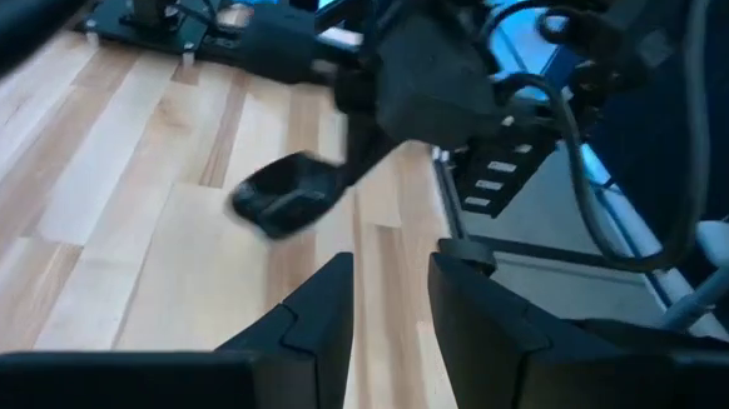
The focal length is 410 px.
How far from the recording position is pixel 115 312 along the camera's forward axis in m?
0.278

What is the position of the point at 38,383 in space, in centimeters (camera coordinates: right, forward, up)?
(-2.9, 3.5, -1.6)

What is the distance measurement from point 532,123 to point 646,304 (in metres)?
1.587

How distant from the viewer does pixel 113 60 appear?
1.519 ft

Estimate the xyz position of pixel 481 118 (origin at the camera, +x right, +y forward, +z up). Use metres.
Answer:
(0.055, 0.193, 0.041)

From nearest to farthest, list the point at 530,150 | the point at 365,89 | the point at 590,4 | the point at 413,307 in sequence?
the point at 590,4 → the point at 365,89 → the point at 413,307 → the point at 530,150

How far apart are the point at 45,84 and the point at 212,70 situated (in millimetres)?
174

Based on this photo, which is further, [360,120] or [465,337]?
[360,120]

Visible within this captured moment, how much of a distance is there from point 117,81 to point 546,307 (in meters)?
1.581

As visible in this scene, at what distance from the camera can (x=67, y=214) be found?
1.038 ft

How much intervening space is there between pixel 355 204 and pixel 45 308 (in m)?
0.264

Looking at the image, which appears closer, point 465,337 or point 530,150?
point 465,337

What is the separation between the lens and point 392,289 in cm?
35.9

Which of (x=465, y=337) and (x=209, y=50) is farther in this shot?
(x=209, y=50)

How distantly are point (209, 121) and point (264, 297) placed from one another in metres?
0.223

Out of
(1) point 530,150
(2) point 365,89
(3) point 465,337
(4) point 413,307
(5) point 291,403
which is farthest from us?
(1) point 530,150

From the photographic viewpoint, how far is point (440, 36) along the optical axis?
0.204 m

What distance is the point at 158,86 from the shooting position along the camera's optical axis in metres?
0.454

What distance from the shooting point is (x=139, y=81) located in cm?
45.1

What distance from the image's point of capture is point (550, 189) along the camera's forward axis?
84.88 inches

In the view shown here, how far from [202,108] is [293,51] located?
0.276 m

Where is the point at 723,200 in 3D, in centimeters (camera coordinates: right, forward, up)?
(154.3, 175.3, 1.6)

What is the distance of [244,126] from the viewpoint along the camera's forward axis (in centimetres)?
45.0
